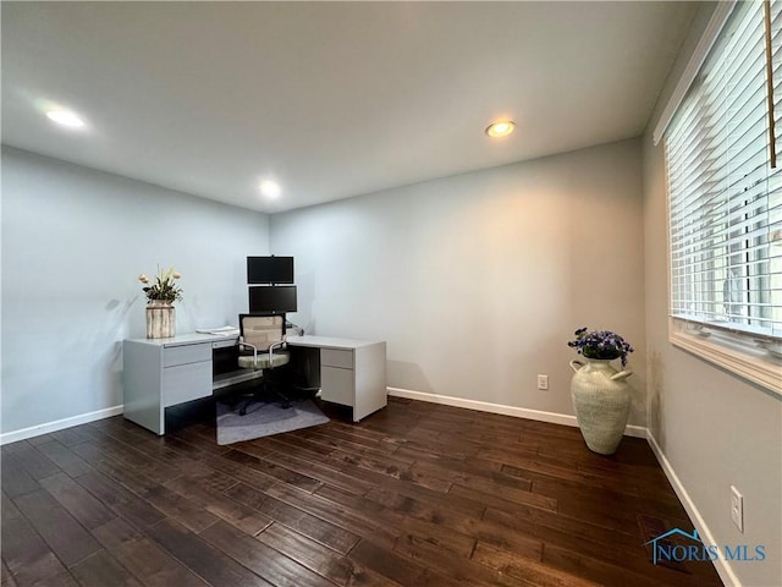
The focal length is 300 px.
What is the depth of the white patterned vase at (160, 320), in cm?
297.9
